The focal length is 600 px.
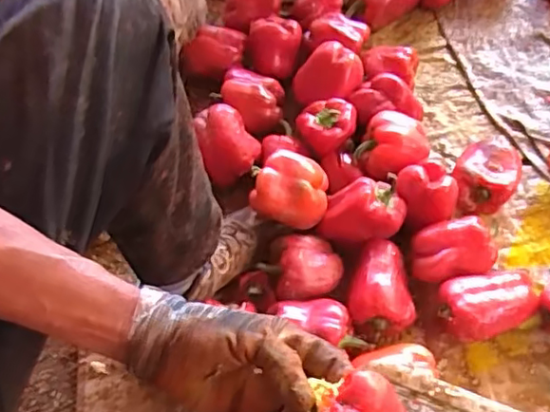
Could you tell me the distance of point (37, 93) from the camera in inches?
17.70

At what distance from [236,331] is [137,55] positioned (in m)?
0.243

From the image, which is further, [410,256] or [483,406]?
[410,256]

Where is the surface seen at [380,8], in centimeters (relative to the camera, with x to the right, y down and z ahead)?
(18.2, -34.2, 104.5)

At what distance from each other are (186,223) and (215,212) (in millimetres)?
69

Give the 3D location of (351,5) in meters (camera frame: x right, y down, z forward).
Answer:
(0.136, -0.354, 1.067)

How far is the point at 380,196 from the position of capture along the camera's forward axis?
825 mm

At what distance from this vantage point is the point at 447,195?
32.32 inches

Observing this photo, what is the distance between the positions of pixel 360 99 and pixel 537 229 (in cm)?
32.8

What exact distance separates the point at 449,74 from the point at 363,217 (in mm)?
376

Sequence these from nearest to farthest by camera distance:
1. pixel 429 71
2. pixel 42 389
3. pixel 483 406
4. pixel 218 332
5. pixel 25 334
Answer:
pixel 218 332
pixel 25 334
pixel 483 406
pixel 42 389
pixel 429 71

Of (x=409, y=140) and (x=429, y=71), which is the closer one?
(x=409, y=140)

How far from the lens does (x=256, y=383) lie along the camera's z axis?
387 millimetres

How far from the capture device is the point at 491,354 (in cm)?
79.8

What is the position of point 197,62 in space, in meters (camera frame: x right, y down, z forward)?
(-0.130, -0.241, 1.018)

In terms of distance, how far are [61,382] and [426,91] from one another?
72.8 cm

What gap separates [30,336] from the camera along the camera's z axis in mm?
433

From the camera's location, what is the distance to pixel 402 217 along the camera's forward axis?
825 mm

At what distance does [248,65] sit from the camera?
1025 mm

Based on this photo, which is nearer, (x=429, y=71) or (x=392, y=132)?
(x=392, y=132)

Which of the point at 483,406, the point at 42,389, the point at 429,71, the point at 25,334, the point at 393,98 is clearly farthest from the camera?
the point at 429,71

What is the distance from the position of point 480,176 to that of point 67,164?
1.982 feet

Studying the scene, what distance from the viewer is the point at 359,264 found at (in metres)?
0.814
